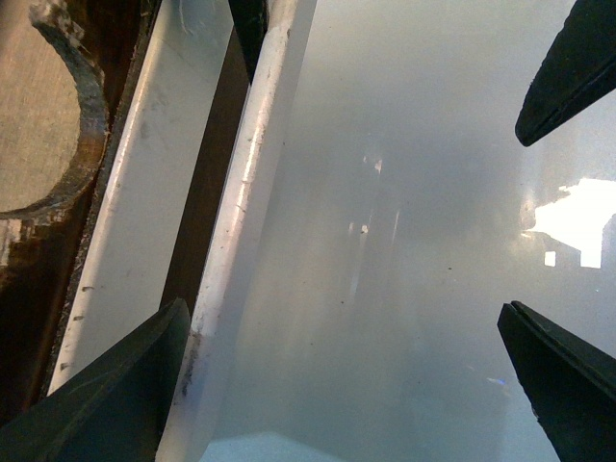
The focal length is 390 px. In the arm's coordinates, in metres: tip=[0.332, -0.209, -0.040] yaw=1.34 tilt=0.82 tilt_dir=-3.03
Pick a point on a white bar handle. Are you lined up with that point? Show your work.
White bar handle: pixel (245, 221)
Going straight down, the gripper lands at: (397, 325)
Error right in the image: about -0.015 m
Error up in the image: about 0.020 m
Image right, in the arm's axes = (cos(yaw), sin(yaw)) = (cos(1.34), sin(1.34)) = (0.229, 0.973)
Image up, in the arm's axes = (-sin(yaw), cos(yaw)) = (-0.973, 0.229)
Move = error right * image right + error up * image up = -0.015 * (0.229, 0.973) + 0.020 * (-0.973, 0.229) = (-0.023, -0.010) m
Target = tip + move = (0.332, -0.209) + (-0.023, -0.010) = (0.309, -0.219) m
Length of the move = sqrt((-0.023)^2 + (-0.010)^2) = 0.025 m
Lined up (within 0.02 m)? 0.025 >= 0.02, so no
